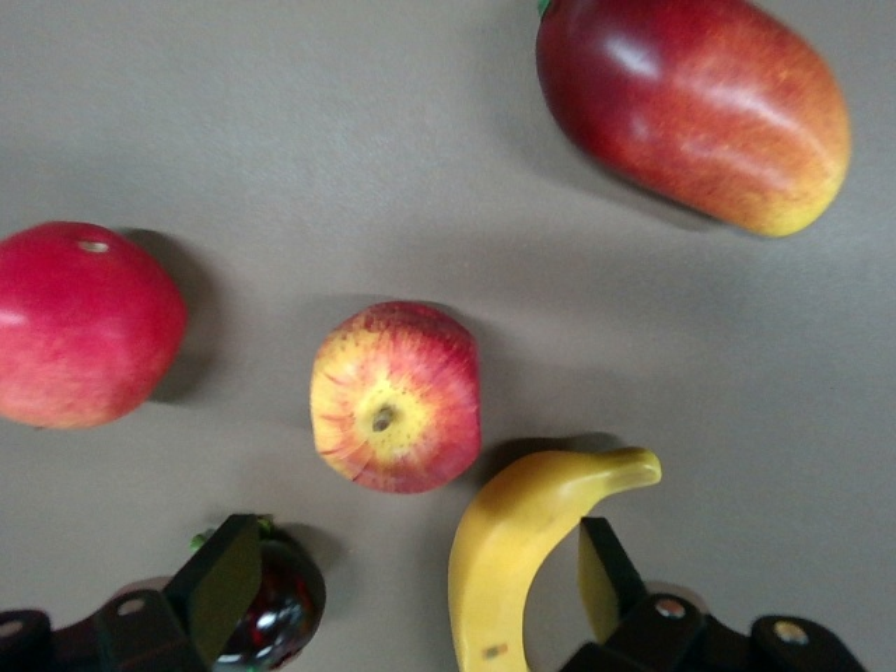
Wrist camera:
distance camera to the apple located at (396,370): 0.185 metres.
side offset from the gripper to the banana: Right: 0.040 metres.
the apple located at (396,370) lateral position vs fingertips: Left: 0.009 metres.
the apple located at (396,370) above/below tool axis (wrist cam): Up: 0.051 metres.
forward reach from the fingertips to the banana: 0.062 metres.
